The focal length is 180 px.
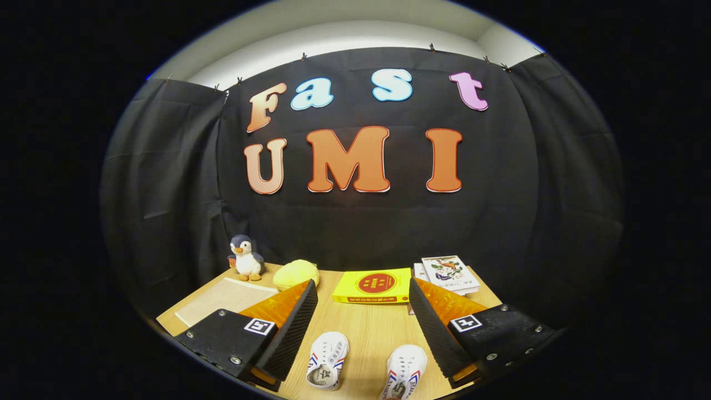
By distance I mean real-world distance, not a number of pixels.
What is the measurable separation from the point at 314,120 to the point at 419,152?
1.629 feet

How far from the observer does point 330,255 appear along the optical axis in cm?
82.8

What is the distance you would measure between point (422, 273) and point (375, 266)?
0.921 ft

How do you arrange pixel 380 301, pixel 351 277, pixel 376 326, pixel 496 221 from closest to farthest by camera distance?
pixel 376 326
pixel 380 301
pixel 351 277
pixel 496 221

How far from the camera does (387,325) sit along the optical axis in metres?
0.394

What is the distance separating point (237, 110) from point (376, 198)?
1117mm

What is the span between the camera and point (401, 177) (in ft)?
2.353

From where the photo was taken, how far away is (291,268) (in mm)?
539

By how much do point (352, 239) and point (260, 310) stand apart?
2.353ft

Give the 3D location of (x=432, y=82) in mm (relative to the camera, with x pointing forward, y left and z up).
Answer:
(612, -337, 676)

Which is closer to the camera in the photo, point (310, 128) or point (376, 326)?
point (376, 326)

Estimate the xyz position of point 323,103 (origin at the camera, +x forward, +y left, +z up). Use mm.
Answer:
(709, 180, 556)

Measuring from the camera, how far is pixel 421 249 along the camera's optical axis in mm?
754

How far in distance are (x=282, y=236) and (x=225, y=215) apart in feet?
1.555

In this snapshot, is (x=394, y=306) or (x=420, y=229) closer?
(x=394, y=306)

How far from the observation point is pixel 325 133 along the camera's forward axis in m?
0.726

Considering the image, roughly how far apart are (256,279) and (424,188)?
2.715 ft

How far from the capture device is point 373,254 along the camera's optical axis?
2.594ft

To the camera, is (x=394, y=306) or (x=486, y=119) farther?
(x=486, y=119)

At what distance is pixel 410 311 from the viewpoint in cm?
43.9

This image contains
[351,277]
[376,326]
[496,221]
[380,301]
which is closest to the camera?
[376,326]

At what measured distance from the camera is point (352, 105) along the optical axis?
2.264 feet

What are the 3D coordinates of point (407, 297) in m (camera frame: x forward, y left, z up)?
(0.452, -0.132, -0.297)
